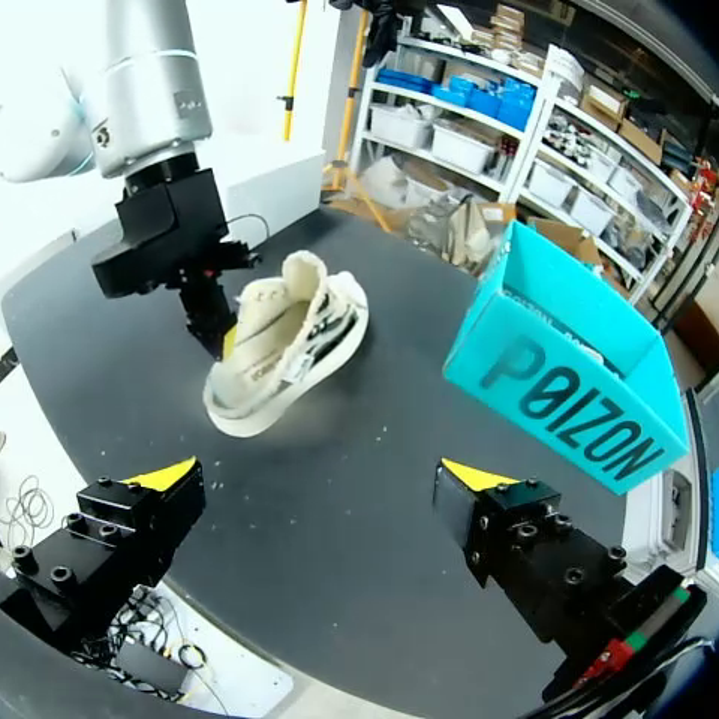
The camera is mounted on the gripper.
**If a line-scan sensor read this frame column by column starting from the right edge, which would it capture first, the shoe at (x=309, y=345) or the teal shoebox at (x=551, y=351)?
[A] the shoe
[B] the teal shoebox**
B

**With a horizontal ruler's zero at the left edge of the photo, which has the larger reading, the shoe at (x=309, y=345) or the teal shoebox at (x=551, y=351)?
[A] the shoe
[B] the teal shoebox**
B

